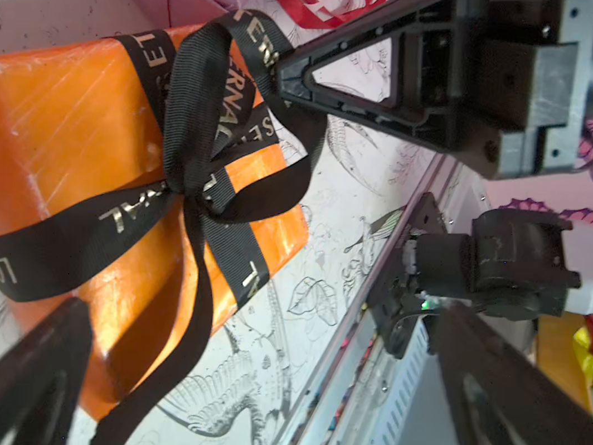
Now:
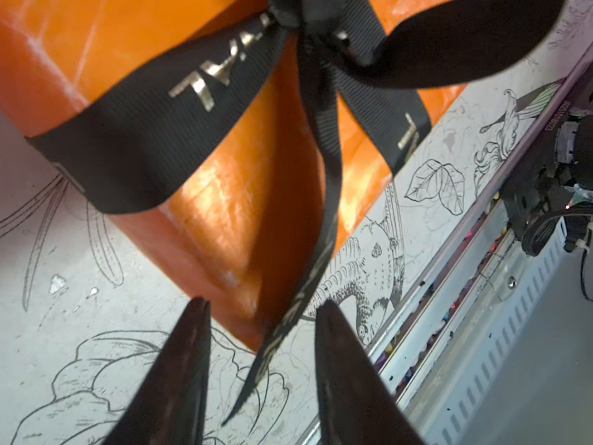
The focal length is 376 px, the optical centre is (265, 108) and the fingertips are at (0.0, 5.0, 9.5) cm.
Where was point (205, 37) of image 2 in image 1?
[127, 189]
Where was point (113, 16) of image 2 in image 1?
[78, 170]
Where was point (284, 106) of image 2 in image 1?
[167, 241]
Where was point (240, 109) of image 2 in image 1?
[139, 235]
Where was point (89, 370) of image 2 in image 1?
out of view
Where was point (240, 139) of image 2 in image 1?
[135, 255]
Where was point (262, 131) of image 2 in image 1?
[149, 254]
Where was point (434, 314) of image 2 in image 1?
[321, 424]
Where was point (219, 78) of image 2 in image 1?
[130, 214]
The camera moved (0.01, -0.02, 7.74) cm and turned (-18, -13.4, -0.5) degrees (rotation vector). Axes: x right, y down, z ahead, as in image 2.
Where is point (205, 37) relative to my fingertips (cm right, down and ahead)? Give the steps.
Match in image 1: (127, 189)
Lens distortion: small, but non-square pixels can throw off triangulation
Estimated depth: about 8.5 cm
Right of the camera = (x - centre x) * depth / focal length = (205 - 265) * 8.5 / 376 = -1.4 cm
Down from the camera = (y - centre y) * depth / focal length = (37 - 108) * 8.5 / 376 = -1.6 cm
From the fingertips = (right, down, depth) - fingertips = (-1.4, -1.6, 8.5) - (0.0, 5.0, 9.5) = (-1.4, -6.6, -1.0) cm
Between the fingers? no
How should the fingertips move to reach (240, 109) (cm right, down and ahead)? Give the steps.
Match in image 1: (139, 235)
Lens distortion: small
Without the rotation = (139, 235) rotated by (18, 13.4, 0.5) degrees = (235, 108)
Shift in x = 235 - 240 = -5 px, too small to triangulate
Estimated depth: about 8.8 cm
Right of the camera = (x - centre x) * depth / focal length = (240 - 265) * 8.8 / 376 = -0.6 cm
Down from the camera = (y - centre y) * depth / focal length = (109 - 108) * 8.8 / 376 = 0.0 cm
From the fingertips = (right, down, depth) - fingertips = (-0.6, 0.0, 8.8) - (0.0, 5.0, 9.5) = (-0.6, -5.0, -0.7) cm
Between the fingers? no
